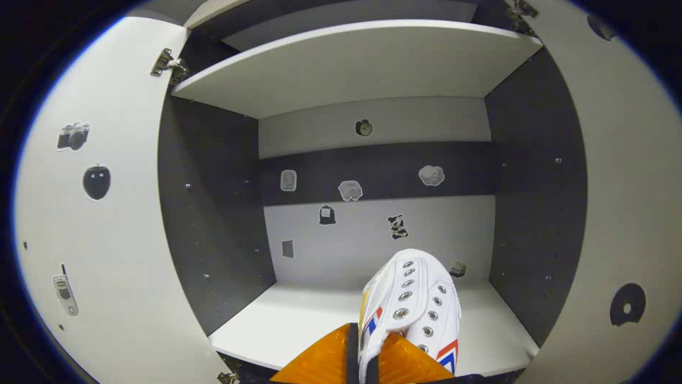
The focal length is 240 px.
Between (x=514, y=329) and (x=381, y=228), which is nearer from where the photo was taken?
(x=514, y=329)

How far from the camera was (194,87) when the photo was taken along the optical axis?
25.8 centimetres

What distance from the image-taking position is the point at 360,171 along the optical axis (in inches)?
18.10

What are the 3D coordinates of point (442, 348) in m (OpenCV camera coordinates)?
(0.056, 0.098, 0.093)

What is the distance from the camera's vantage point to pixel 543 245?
0.678 ft

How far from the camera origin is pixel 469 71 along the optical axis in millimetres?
269

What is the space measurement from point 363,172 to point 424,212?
5.95 inches

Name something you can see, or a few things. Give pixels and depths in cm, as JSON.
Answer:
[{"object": "open shoe cabinet", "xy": [365, 61], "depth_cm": 27.0}, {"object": "white shoe", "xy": [416, 299], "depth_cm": 12.1}]

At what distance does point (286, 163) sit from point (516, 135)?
44.5 cm

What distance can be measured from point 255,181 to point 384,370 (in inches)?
19.09

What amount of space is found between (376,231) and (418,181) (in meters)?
0.142

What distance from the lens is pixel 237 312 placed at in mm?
355

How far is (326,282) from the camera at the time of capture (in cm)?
49.5

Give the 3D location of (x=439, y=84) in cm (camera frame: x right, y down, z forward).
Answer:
(16.4, -21.9, 34.0)

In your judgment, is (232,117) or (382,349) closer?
(382,349)

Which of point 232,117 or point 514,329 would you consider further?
point 232,117

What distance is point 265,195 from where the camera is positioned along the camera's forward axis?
1.694 feet

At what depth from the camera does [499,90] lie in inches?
11.37
